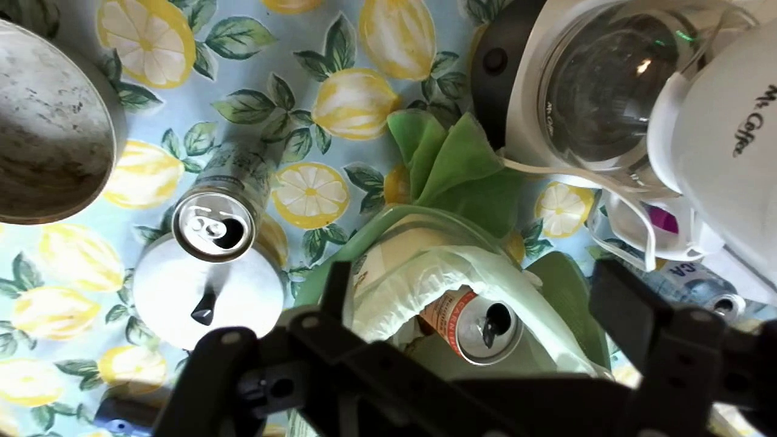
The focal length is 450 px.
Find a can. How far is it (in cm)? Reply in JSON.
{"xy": [220, 208], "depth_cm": 30.1}
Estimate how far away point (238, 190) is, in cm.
31.1
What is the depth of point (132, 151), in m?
0.421
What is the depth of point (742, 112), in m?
0.208
